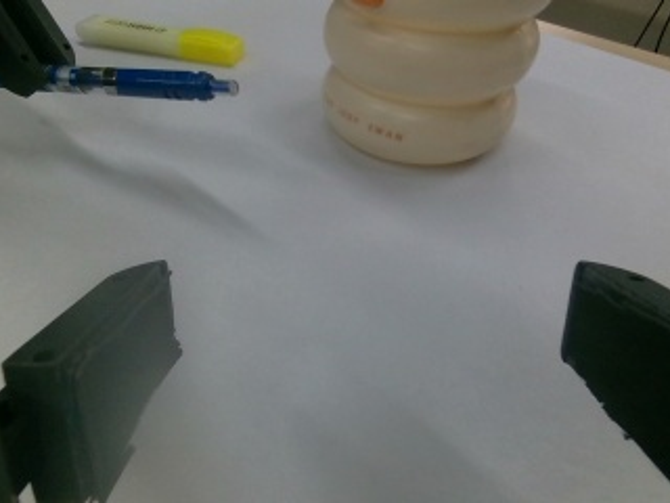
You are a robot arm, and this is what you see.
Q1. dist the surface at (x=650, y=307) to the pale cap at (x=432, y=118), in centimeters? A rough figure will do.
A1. About 15cm apart.

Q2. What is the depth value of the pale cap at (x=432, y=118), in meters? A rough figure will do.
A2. Estimated at 0.21m.

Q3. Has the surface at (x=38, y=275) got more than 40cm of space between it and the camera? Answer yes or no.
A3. No.

